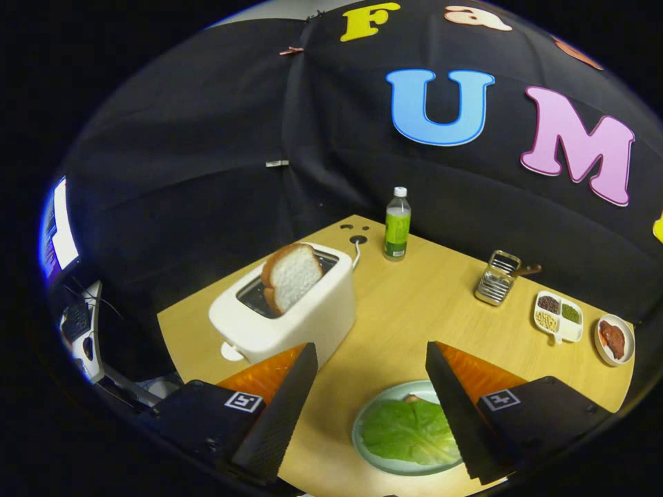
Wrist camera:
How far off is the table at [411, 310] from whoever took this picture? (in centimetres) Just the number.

42.9

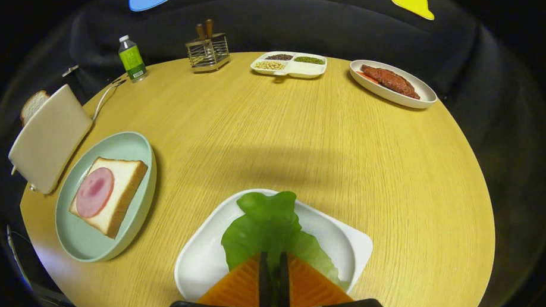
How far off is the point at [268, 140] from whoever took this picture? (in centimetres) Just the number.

25.3

